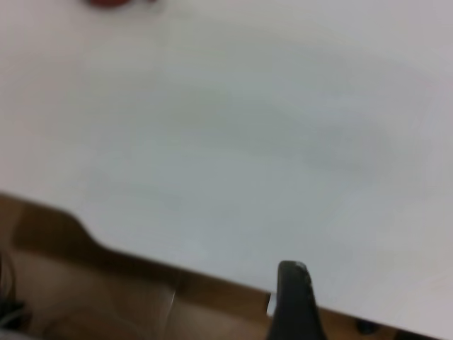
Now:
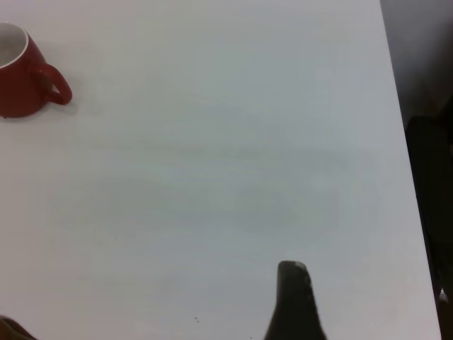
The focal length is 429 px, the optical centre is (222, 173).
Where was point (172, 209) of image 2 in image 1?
[242, 139]
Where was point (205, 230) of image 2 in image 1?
[272, 167]
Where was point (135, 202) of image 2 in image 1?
[206, 125]
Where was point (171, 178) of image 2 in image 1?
[246, 106]
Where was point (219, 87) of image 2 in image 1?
[315, 10]
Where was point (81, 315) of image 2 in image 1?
[141, 226]
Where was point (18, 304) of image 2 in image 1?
[84, 203]
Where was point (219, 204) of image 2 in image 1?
[291, 143]
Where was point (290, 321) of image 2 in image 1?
on the gripper
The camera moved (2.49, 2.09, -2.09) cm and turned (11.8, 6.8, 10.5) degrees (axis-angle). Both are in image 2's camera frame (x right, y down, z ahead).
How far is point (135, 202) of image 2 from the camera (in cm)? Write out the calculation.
Same point in image 1: (206, 125)
Lens distortion: small
Corrected for the turn = (206, 125) rotated by (-11.8, -6.8, -10.5) degrees = (154, 222)
Disparity in y = 222 - 202 = 20 px
Pixels from centre = 222 - 173 = 49 px
Depth = (focal length * move down - pixels from centre * move ahead) / disparity = (429 * 2.09 - 49 * (-2.09)) / 20 = (896.61 - (-102.41)) / 20 = 999.02 / 20 = 50.0 cm
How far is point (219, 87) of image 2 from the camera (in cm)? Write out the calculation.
Same point in image 1: (315, 10)
Lens distortion: small
Corrected for the turn = (315, 10) rotated by (-11.8, -6.8, -10.5) degrees = (238, 98)
Disparity in x = 238 - 219 = 19 px
Pixels from centre = 238 - 222 = 16 px
Depth = (focal length * move right - pixels from centre * move ahead) / disparity = (429 * 2.49 - 16 * (-2.09)) / 19 = (1068.21 - (-33.44)) / 19 = 1101.65 / 19 = 58.0 cm
